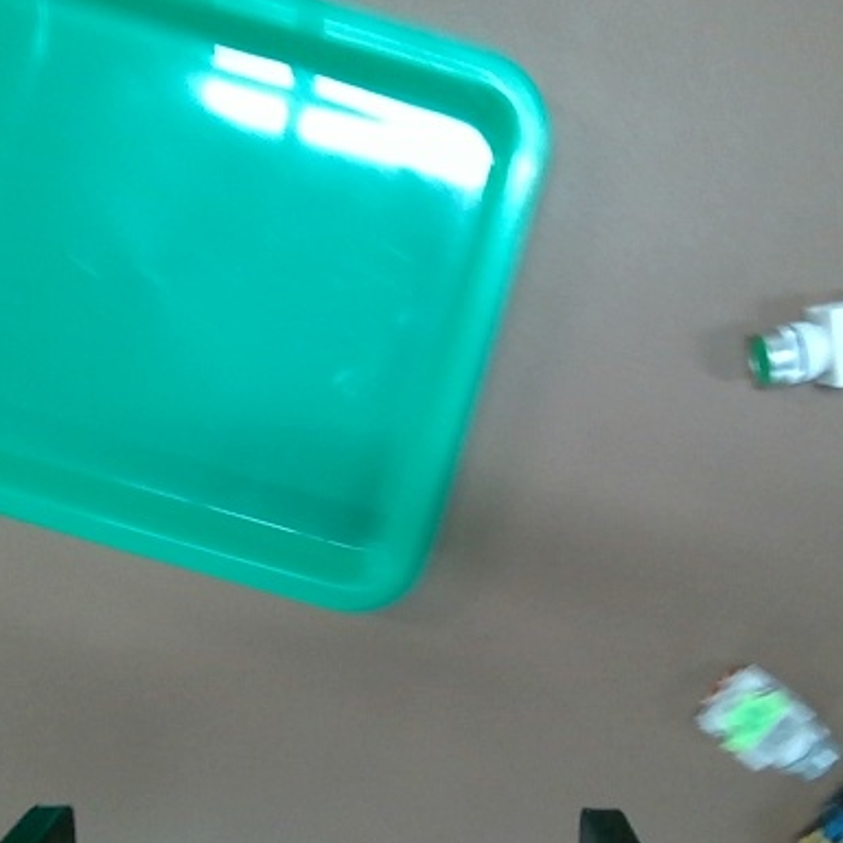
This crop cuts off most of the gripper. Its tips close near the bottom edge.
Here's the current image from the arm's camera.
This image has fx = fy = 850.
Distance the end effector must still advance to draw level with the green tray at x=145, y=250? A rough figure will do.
26 centimeters
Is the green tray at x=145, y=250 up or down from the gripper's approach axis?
up
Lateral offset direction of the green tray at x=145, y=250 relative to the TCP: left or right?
left
